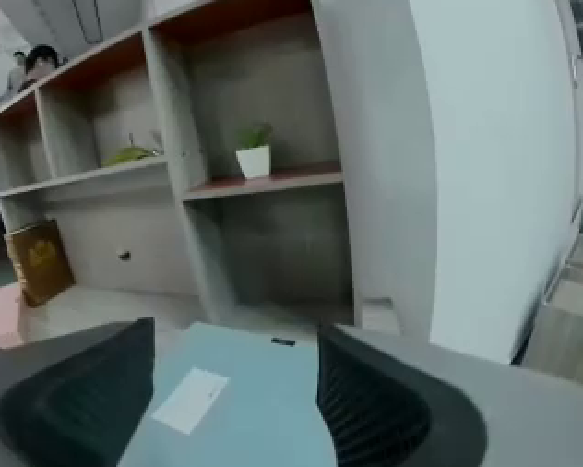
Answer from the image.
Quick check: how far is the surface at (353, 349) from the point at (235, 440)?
about 9.7 inches
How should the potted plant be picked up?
Grip it gently by the pot and keep it upright, without squeezing the leaves.
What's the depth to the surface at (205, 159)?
about 18.9 inches
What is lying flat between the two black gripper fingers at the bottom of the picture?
A flat light blue object with a white label
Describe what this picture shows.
A gripper's black fingers reach toward a flat light blue object on a desk, with grey shelves behind it holding a few items, including a small green plant in a white pot.
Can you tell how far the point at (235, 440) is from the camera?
about 9.7 inches
